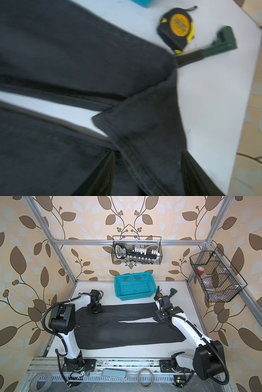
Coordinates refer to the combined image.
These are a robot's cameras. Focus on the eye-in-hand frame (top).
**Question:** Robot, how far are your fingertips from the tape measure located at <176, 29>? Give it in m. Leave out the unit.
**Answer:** 0.222

